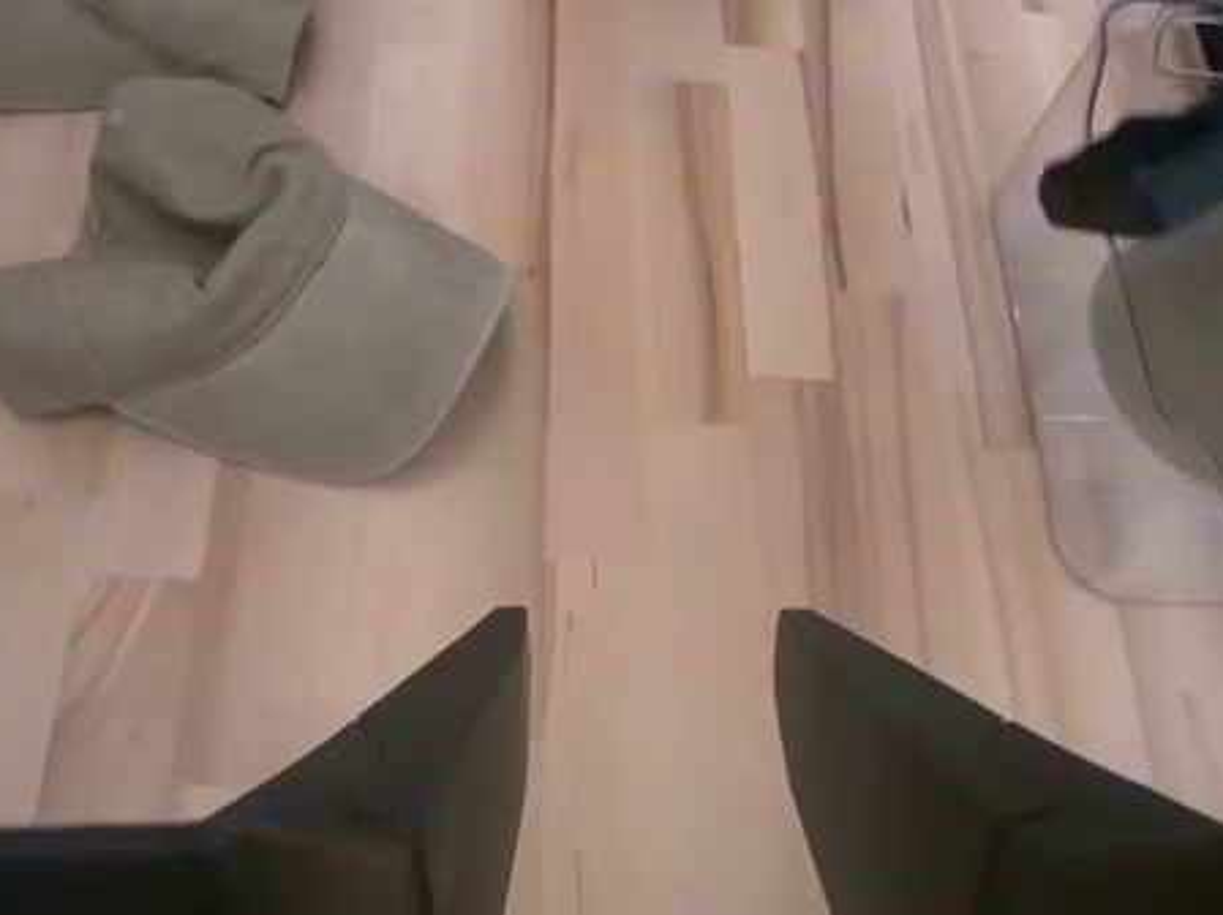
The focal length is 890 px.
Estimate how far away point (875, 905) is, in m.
0.080
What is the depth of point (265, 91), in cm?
43.1
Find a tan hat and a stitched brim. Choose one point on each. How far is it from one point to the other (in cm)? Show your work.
Tan hat: pixel (262, 311), depth ≈ 34.4 cm
Stitched brim: pixel (322, 407), depth ≈ 35.4 cm
Gap across the image ≈ 4.2 cm
Depth gap = 35.4 − 34.4 = 1.0 cm
Distance = √(gap across the image² + depth gap²) = √(4.2² + 1.0²) = 4.3 cm
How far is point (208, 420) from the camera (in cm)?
36.1
